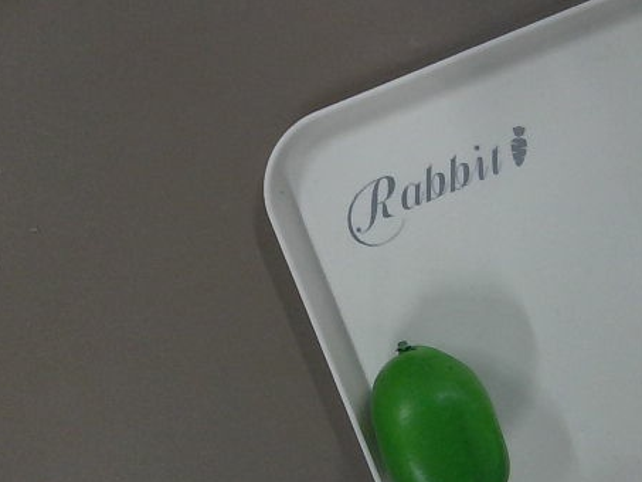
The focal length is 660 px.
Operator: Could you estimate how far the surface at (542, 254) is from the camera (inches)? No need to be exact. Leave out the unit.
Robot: 11
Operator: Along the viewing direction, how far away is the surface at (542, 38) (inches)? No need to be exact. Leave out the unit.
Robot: 11
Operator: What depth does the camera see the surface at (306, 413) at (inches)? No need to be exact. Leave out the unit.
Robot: 12
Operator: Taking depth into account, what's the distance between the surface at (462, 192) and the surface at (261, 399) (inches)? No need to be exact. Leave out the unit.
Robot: 5
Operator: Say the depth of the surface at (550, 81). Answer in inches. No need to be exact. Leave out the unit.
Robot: 11
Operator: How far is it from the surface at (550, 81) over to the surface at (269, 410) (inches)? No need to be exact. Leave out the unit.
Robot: 8
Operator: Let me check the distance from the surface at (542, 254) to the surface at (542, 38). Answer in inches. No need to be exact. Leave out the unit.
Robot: 4
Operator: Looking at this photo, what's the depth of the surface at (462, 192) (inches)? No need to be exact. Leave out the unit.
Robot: 11
